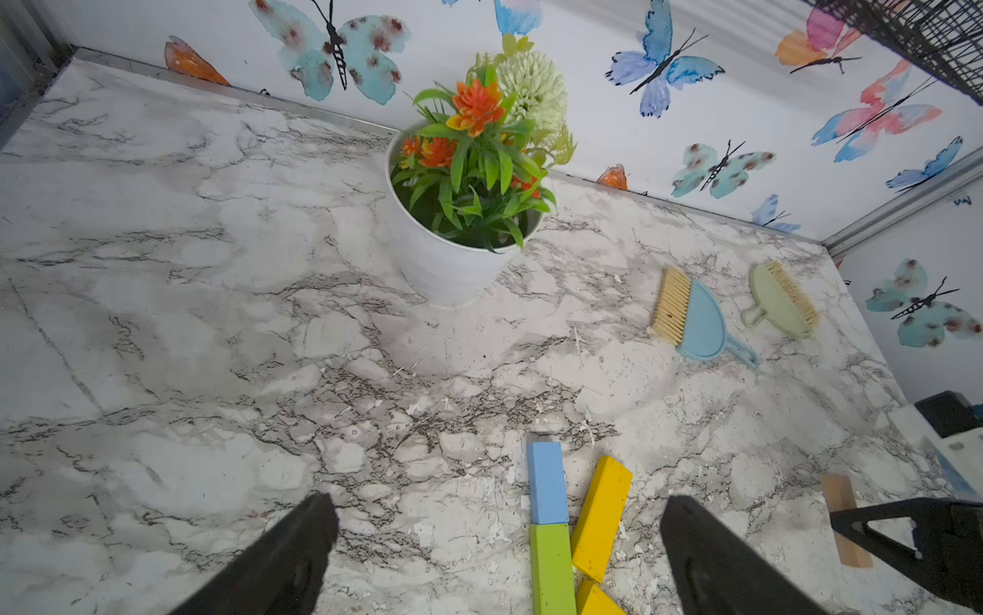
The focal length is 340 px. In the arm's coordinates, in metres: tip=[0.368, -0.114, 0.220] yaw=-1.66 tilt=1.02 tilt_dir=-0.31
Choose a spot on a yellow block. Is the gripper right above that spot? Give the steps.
Yellow block: pixel (592, 543)
Where the gripper would land: (408, 517)
Offset right in the picture: about 0.150 m
Offset up in the picture: about -0.018 m
Picture right, in the arm's axes = (cos(yaw), sin(yaw)) = (cos(-1.66), sin(-1.66)) = (-0.089, -0.996)
Picture up, in the arm's axes = (-sin(yaw), cos(yaw)) = (0.996, -0.089)
Move = offset right * picture right + offset up * picture up = 0.150 * (-0.089, -0.996) + (-0.018) * (0.996, -0.089) = (-0.031, -0.148) m
New position = tip + move = (0.368, -0.114) + (-0.031, -0.148) = (0.337, -0.262) m
Length of the move = sqrt((-0.031)^2 + (-0.148)^2) = 0.151 m
Lined up (within 0.02 m)? 0.151 >= 0.02, so no
